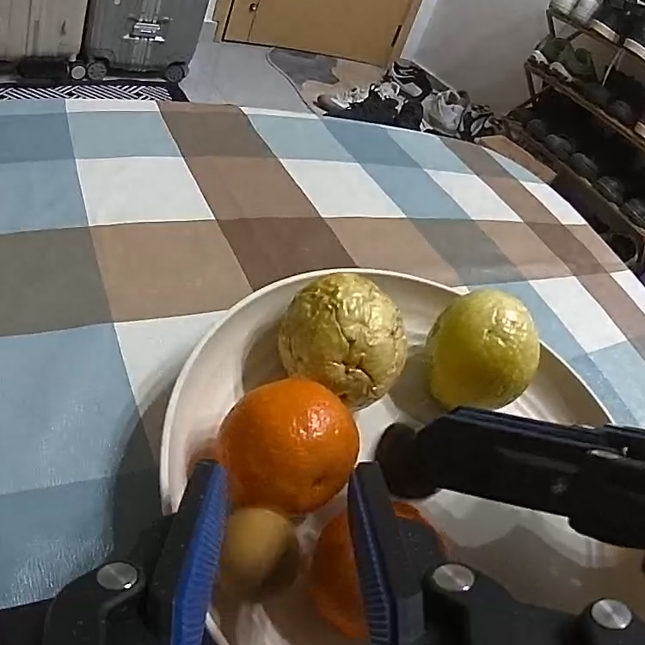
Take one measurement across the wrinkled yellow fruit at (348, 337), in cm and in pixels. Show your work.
Actual span ~ 4.5 cm
Edge pixels: (287, 305), (404, 367)
Apparent span = sqrt((404 - 287)**2 + (367 - 305)**2) = 132 px
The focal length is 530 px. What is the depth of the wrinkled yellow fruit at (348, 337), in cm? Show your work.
Distance from the camera = focal length * actual span / apparent span = 530 * 4.5 / 132 = 18.1 cm
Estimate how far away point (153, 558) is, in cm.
9.0
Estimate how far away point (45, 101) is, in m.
0.308
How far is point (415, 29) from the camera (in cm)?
218.9
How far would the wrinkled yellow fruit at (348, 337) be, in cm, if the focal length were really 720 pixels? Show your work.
Distance from the camera = focal length * actual span / apparent span = 720 * 4.5 / 132 = 24.5 cm
